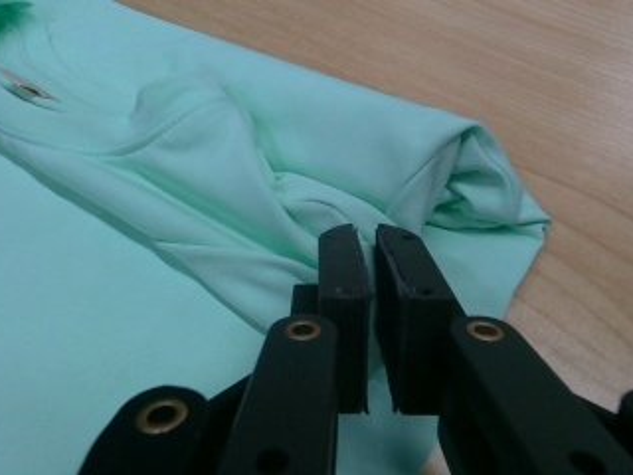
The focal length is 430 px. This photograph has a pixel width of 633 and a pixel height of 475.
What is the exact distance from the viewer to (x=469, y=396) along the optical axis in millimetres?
61

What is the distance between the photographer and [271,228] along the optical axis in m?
0.100

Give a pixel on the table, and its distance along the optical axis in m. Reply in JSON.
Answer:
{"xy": [622, 149], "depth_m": 0.135}

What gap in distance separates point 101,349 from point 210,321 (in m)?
0.023

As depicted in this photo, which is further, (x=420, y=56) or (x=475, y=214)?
(x=420, y=56)

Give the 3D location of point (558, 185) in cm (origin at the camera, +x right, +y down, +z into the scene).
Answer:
(7.5, -1.6, 13.1)

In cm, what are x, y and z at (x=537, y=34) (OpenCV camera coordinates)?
(8.9, -8.2, 16.9)

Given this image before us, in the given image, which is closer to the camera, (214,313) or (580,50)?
(214,313)

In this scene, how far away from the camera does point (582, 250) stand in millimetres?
119

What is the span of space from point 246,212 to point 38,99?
0.115 m

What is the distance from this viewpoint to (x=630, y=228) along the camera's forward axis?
120 millimetres

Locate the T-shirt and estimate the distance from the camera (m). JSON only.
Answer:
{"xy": [107, 246], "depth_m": 0.108}

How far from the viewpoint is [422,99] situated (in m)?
0.155

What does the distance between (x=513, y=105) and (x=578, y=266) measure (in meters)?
0.064

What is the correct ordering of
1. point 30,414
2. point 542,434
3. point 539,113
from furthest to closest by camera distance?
point 539,113, point 30,414, point 542,434

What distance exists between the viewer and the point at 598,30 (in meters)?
0.167

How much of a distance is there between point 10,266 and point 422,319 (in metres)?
0.100

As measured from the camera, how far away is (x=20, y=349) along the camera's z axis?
3.66 inches

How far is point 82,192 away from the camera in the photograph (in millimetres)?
123
